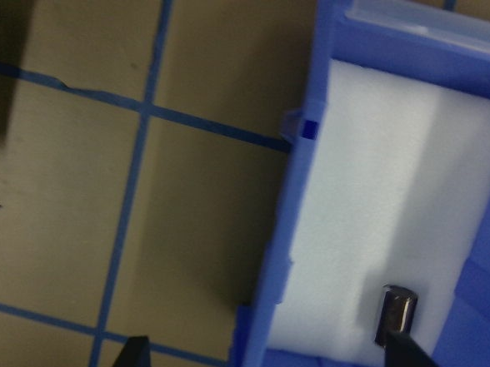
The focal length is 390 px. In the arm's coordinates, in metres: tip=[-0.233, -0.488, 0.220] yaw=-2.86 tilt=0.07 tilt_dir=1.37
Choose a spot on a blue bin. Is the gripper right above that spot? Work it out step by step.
Blue bin: pixel (446, 49)
Spot straight below the gripper: (256, 225)
Gap right in the image ≈ 0.135 m
Gap up in the image ≈ 0.144 m
Image right, in the arm's axes = (cos(yaw), sin(yaw)) = (cos(-2.86), sin(-2.86)) = (-0.961, -0.278)
Image up, in the arm's axes = (-sin(yaw), cos(yaw)) = (0.278, -0.961)
Move = gap right × image right + gap up × image up = 0.135 × (-0.961, -0.278) + 0.144 × (0.278, -0.961) = (-0.090, -0.176) m
Goal = tip + move = (-0.233, -0.488) + (-0.090, -0.176) = (-0.323, -0.664) m
Length of the move = √((-0.090)² + (-0.176)²) = 0.198 m
Lined up (within 0.02 m)? 0.198 ≥ 0.02, so no
